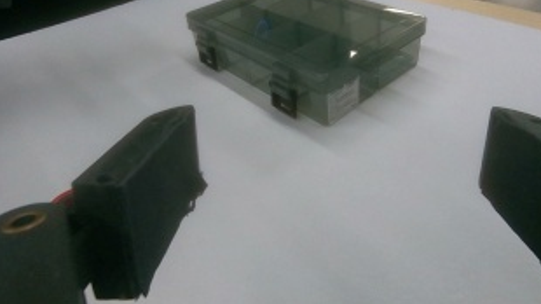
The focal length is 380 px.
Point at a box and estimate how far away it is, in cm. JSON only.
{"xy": [318, 44], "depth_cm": 31.5}
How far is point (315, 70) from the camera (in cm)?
27.3
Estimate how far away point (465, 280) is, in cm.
18.6
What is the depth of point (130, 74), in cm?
38.0
